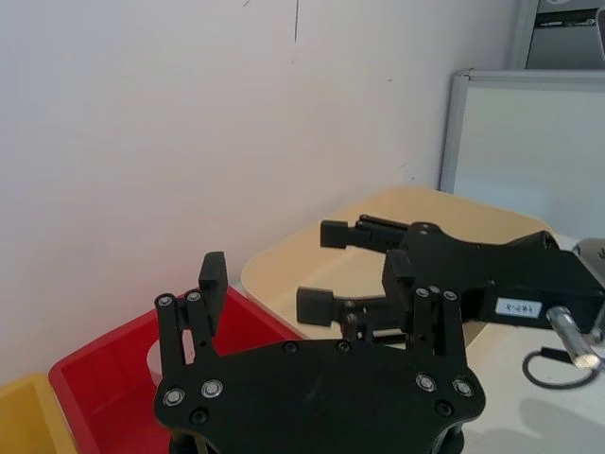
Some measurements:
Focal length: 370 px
> What's the distance between point 20,254 and point 53,383 (cm)?
12.2
> How far is point 20,254 from me, looking through this camera (cm)?
34.2
> Checking: how far is point 234,215 from my camera right now (cm)?
50.9
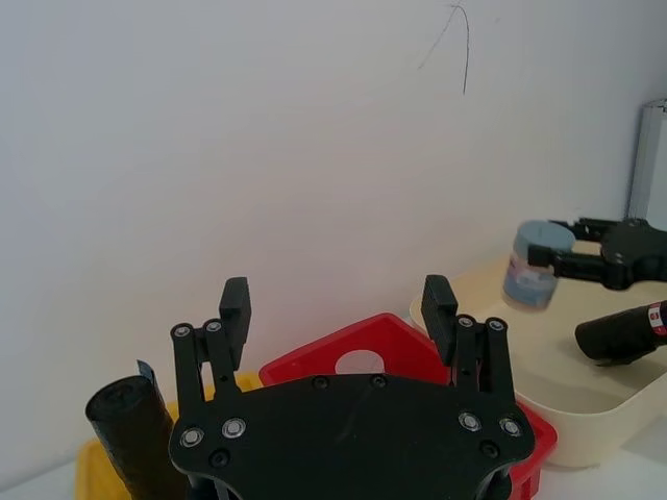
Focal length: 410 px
> What's the distance between point 124,139 and point 212,45 (cm)?
13.1
> How far is point 212,45 from me, looking through this camera (cm)?
41.8
> Checking: how far is point 565,474 from my camera right now (cm)?
39.8
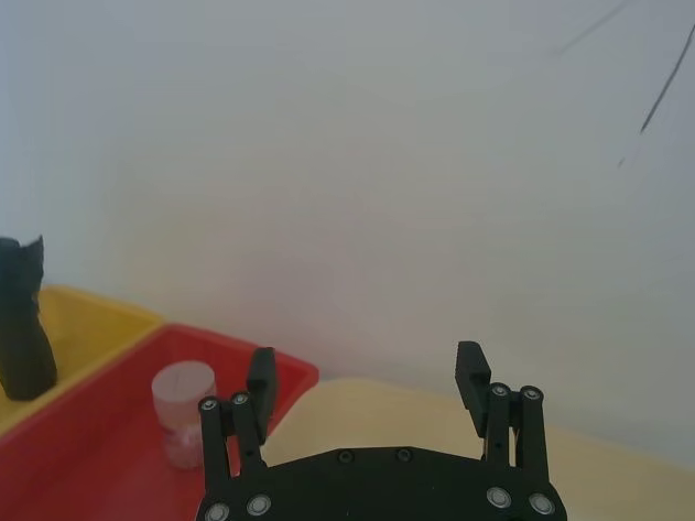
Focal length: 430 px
> What's the distance between point 277,77 and point 274,174 (cm)?
9.0
> How far is point 274,174 from me, looking through this camera (cm)?
43.0
> Checking: how far is point 40,328 from my camera right now (cm)?
40.5
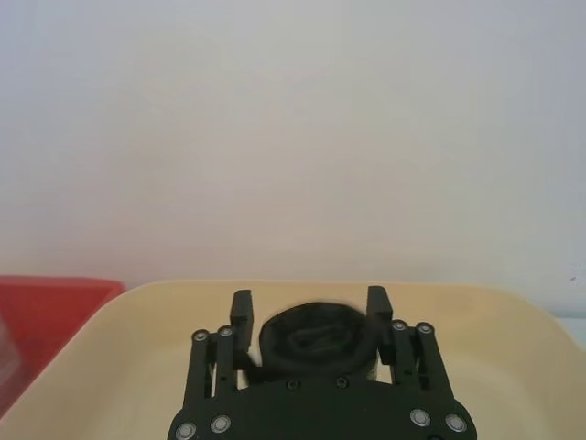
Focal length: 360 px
> What's the distance between point 316,66 and point 294,253 (cm)?
19.0
> How far is point 14,199 from me, looking through this camera (cm)?
41.1
> Checking: how far is point 336,19 from my camera right now (cm)?
28.2
